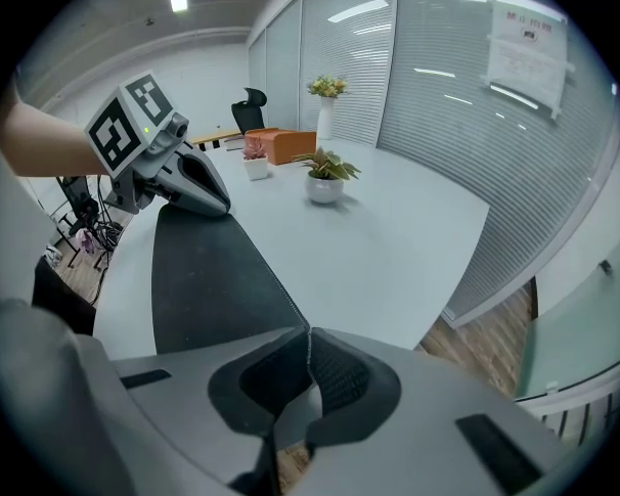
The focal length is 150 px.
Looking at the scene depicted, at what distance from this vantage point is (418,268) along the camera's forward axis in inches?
6.12

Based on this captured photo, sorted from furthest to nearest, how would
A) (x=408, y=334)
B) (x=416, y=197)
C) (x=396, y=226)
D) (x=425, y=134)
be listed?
(x=425, y=134), (x=416, y=197), (x=396, y=226), (x=408, y=334)

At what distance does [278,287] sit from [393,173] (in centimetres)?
45.8

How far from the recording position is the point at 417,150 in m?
0.66

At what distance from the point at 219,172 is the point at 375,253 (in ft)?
1.43

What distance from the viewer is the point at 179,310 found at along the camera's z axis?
0.11 meters

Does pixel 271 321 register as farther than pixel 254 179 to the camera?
No

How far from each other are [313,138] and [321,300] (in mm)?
459

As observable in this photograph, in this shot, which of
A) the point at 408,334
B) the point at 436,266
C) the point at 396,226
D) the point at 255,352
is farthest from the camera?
the point at 396,226

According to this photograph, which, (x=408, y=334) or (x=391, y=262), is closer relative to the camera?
(x=408, y=334)

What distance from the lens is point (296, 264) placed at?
156 mm

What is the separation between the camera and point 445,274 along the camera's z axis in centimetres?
14.9

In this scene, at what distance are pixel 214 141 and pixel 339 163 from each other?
5.989ft

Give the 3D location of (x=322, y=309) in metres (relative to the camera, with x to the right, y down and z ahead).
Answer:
(0.011, 0.052, 0.124)

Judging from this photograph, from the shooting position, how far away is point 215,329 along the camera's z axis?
11.1 cm

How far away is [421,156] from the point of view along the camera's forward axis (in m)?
0.67

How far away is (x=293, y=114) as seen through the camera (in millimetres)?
1454

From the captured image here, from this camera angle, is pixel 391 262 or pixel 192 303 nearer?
pixel 192 303

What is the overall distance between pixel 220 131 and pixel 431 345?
2898mm

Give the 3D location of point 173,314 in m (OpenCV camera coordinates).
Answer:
(-0.130, 0.062, 0.111)

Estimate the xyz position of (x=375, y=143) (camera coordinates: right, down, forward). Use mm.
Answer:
(424, -680, 848)

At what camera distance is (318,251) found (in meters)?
0.17

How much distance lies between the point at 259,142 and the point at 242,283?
287mm
